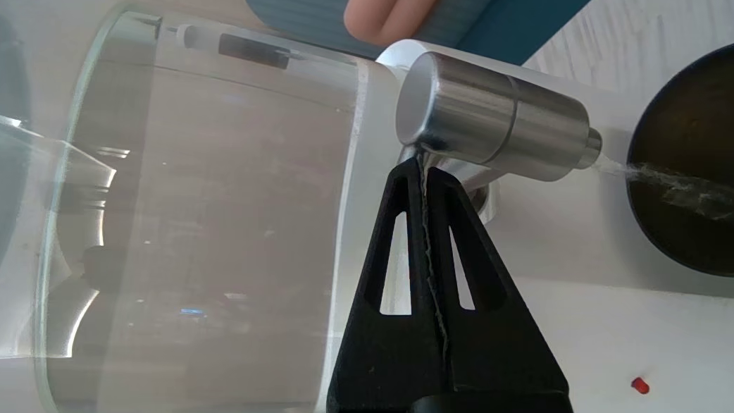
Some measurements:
Please give distance of pixel (637, 39) from pixel (661, 328).
a) 29 millimeters
b) 62 millimeters
c) 298 millimeters
d) 136 millimeters
c

How far off is pixel (568, 270) from whoever took this picture?
a) 194 millimeters
b) 289 millimeters
a

Find the distance between pixel (626, 298) and the camera.
a) 202 millimeters
b) 99 millimeters
c) 141 millimeters
d) 290 millimeters
a

Work out how far pixel (592, 302) is from the camera's viewpoint.
a) 53 millimeters
b) 198 millimeters
c) 102 millimeters
d) 383 millimeters
b

Report the depth value at pixel (661, 328).
a) 929 millimeters
b) 210 millimeters
c) 441 millimeters
b

Work out which of pixel (637, 39) and pixel (548, 290) is closer to the camera.
a) pixel (548, 290)
b) pixel (637, 39)
a

Estimate how far from the lens pixel (689, 21) is.
a) 349 millimeters
b) 248 millimeters
a

